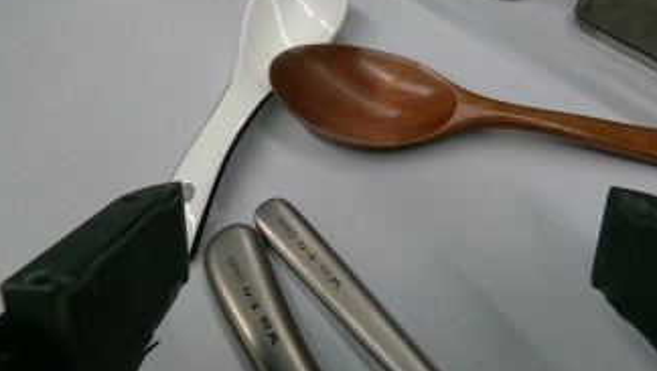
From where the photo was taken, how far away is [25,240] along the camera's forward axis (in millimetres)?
145

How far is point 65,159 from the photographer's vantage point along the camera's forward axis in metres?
0.163

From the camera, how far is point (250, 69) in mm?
164

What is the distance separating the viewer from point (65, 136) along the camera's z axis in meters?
0.169

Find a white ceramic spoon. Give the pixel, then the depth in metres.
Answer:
(260,65), 0.165 metres

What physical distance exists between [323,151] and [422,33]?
7.5 centimetres

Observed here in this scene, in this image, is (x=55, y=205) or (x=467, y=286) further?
(x=55, y=205)

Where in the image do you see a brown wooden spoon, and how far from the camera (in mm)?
(483, 110), 144 mm

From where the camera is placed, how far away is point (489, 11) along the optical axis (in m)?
0.190

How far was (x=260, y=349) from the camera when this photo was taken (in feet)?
0.372

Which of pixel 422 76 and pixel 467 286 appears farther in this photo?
pixel 422 76

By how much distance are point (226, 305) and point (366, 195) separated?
0.053 meters

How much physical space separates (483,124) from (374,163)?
0.039m

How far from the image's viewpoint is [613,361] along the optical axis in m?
0.108

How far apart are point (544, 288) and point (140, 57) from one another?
179mm

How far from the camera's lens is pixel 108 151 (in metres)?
0.163

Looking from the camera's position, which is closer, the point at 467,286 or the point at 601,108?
the point at 467,286

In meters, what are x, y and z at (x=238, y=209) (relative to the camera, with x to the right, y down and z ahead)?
(-0.029, 0.008, 0.143)

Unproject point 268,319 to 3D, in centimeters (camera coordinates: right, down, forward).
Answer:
(-1.5, 3.5, 11.7)
